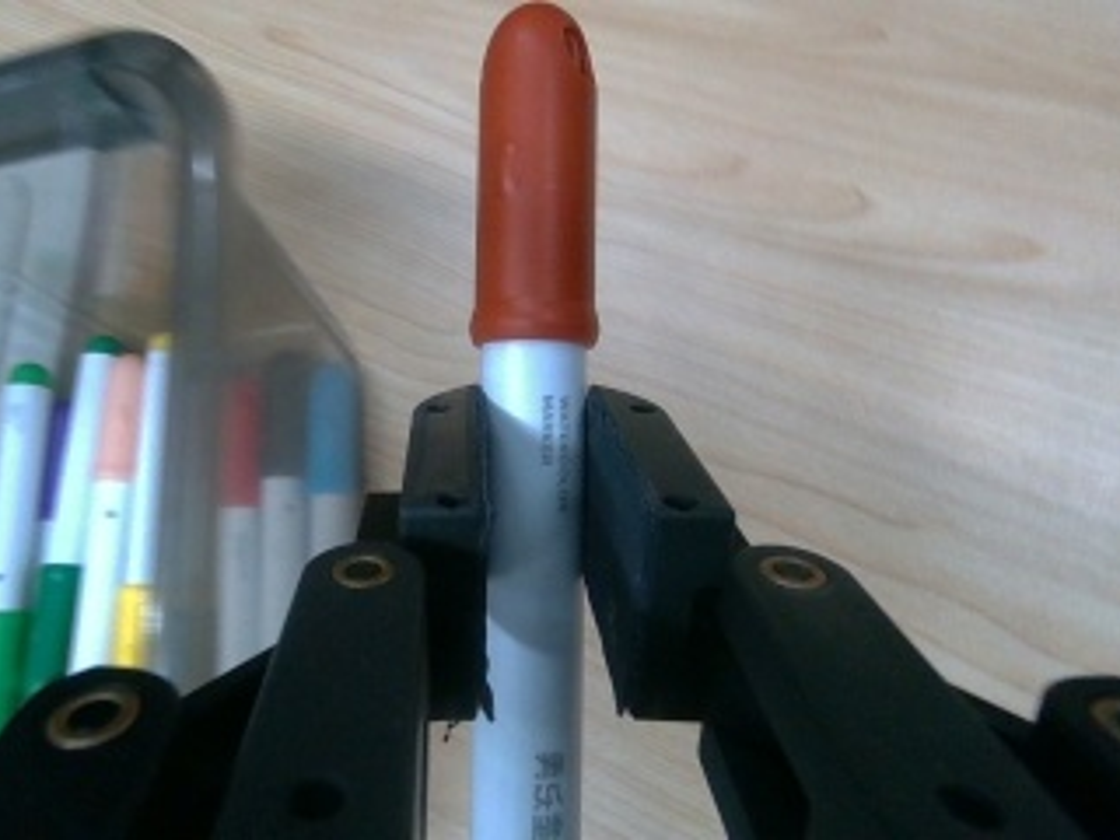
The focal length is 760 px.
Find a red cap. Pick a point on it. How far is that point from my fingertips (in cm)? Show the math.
Where the fingertips would meet: at (517, 463), depth ≈ 11.2 cm
Red cap: at (537, 92), depth ≈ 10.2 cm
Forward = object depth − fingertip depth = 10.2 − 11.2 = -1.0 cm
Right of the fingertips ≈ 0.2 cm
Down from the fingertips ≈ -5.0 cm
Total distance = √(forward² + right² + down²) = √((-1.0)² + 0.2² + (-5.0)²) = 5.1 cm
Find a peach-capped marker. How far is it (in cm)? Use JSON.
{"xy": [533, 327], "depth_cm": 9.9}
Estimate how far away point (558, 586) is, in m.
0.10
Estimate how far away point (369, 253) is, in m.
0.29
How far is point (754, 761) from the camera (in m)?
0.07
